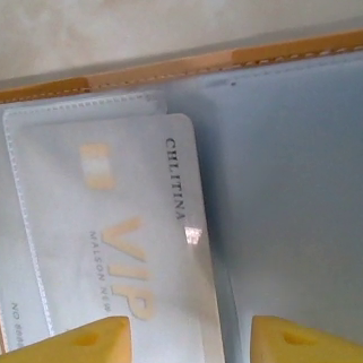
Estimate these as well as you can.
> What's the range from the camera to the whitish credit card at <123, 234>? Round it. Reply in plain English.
The camera is separated from the whitish credit card at <123, 234> by 11cm.
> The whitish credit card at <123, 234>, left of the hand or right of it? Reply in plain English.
To bring the tool in line with the whitish credit card at <123, 234>, nudge it left.
